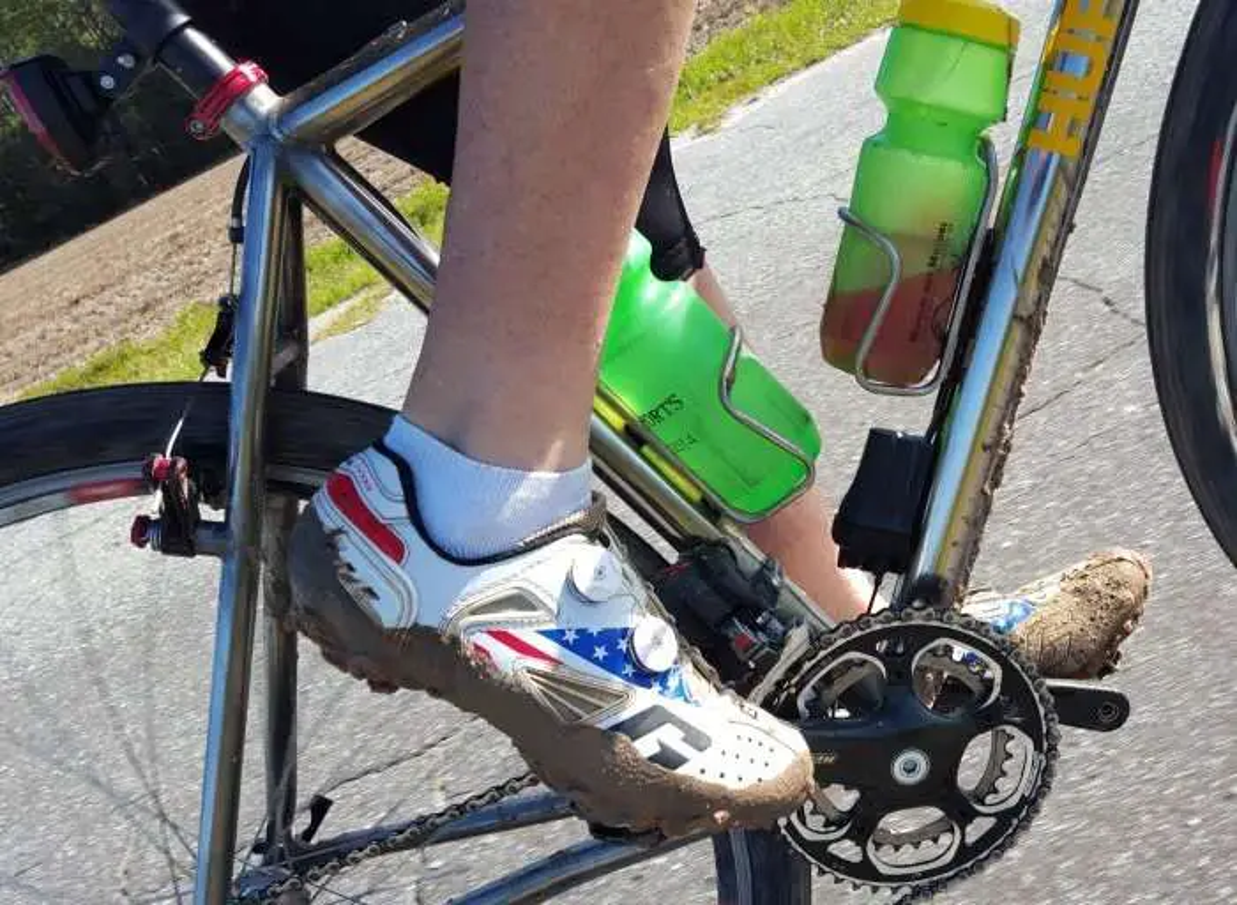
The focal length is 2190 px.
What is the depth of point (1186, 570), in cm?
170.9
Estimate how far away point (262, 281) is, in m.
1.152
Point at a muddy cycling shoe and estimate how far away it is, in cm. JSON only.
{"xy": [541, 656], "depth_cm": 110.1}
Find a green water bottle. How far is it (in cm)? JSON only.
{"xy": [690, 400], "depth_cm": 126.5}
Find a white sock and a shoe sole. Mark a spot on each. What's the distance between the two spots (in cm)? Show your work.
White sock: pixel (483, 495), depth ≈ 107.9 cm
Shoe sole: pixel (522, 716), depth ≈ 110.3 cm
Offset in the image plane ≈ 11.3 cm
Depth offset = 110.3 - 107.9 = 2.4 cm
Total distance = √(offset in the image plane² + depth offset²) = √(11.3² + 2.4²) = 11.6 cm
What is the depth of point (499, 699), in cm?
109.6
